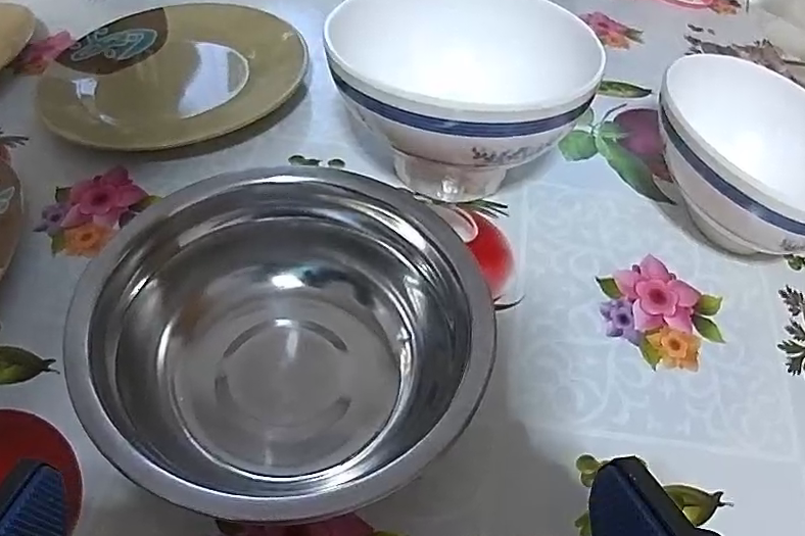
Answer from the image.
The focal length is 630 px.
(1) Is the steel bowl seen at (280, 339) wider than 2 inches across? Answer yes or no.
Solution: Yes
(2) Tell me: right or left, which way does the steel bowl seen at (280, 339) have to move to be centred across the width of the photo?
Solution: right
